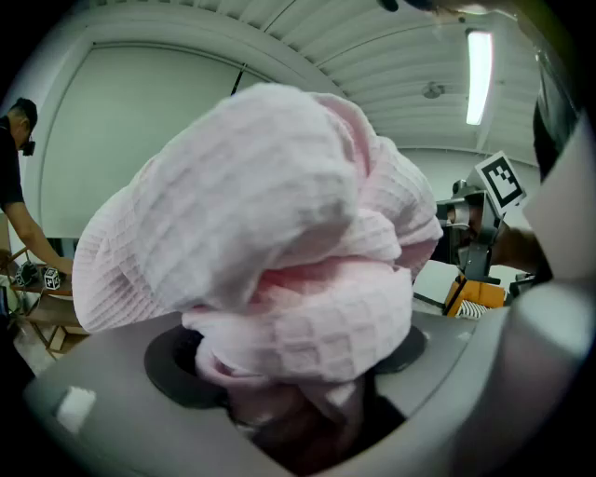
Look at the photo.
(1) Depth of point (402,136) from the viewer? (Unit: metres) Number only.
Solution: 1.98
